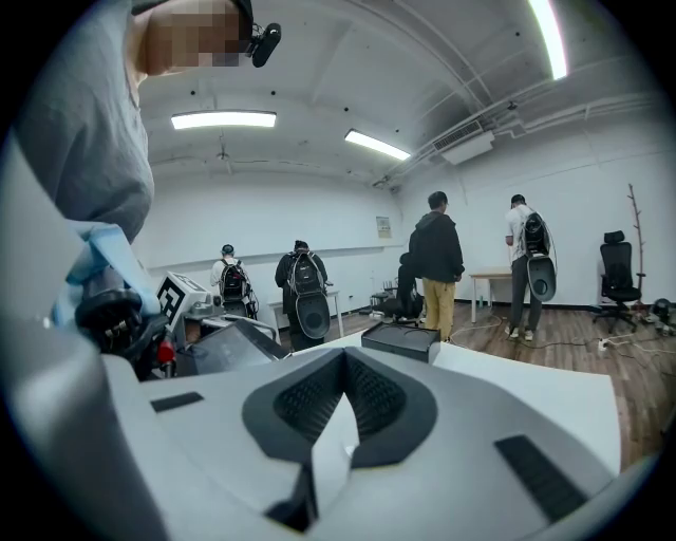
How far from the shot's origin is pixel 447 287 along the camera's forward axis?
1.408m

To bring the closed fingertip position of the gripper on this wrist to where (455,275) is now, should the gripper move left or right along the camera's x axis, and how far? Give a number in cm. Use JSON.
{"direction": "right", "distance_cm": 110.0}

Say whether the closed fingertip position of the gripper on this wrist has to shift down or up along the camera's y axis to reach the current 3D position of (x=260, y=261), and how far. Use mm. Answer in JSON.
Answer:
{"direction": "up", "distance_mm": 190}

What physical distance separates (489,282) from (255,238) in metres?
4.225

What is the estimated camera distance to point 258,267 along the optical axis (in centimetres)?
263.0

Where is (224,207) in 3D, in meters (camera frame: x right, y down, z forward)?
(-2.041, -1.068, 2.305)

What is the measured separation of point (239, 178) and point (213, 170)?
517 mm

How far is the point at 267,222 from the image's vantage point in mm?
2655

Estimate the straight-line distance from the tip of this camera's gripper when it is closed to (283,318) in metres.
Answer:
3.031

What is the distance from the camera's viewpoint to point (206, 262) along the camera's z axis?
223.5 centimetres

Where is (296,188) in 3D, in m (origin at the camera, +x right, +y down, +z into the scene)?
(-0.902, -1.578, 2.873)

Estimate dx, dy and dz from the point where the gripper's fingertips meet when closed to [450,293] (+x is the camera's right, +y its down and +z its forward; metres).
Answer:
(1.078, 0.185, 1.300)

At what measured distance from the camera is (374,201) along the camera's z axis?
3.706 metres

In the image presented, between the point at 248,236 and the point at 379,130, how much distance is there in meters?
2.903

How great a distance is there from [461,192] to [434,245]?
2.230 meters

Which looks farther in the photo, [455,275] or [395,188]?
[395,188]

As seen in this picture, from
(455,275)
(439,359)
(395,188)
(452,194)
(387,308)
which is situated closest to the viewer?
(439,359)

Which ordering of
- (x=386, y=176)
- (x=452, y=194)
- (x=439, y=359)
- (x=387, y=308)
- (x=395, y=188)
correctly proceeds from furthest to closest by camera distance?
(x=395, y=188) > (x=386, y=176) > (x=452, y=194) > (x=387, y=308) > (x=439, y=359)

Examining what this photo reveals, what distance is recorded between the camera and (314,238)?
119.64 inches

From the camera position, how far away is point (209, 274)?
226.4 centimetres

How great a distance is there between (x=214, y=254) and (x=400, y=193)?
4.381 metres

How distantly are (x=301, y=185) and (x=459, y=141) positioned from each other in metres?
2.920

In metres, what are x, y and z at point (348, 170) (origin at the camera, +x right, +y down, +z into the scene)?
(0.113, -1.993, 2.934)

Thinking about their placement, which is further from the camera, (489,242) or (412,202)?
(412,202)

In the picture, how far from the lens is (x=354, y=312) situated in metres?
3.460

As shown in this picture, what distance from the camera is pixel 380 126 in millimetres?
2096
